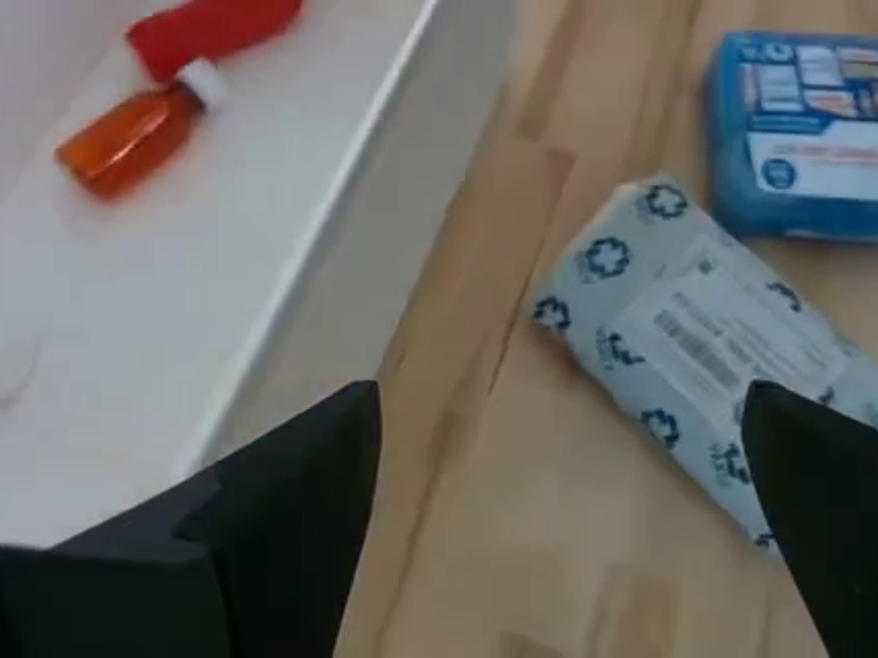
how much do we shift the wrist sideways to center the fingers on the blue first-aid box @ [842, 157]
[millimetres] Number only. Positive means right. 211
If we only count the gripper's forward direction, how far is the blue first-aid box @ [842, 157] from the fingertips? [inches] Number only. 13.5
